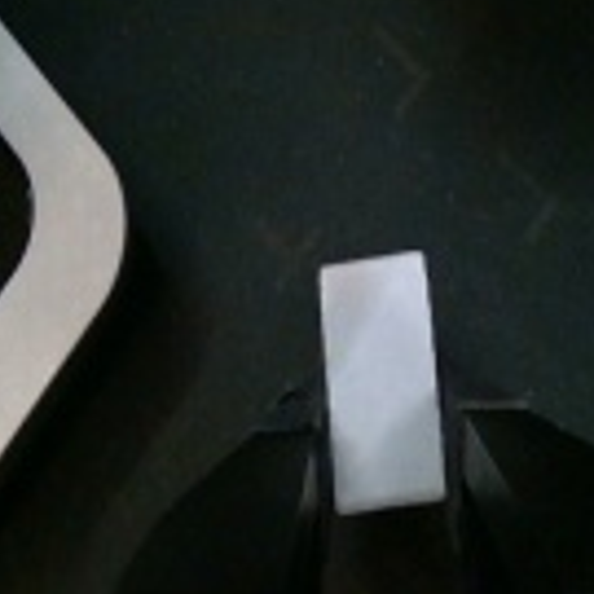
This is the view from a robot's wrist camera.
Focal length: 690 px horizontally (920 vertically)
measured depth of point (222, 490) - 9.5 cm
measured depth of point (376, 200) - 18.7 cm
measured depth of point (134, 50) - 21.2 cm
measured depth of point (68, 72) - 21.5 cm
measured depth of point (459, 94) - 18.7 cm
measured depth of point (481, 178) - 18.2 cm
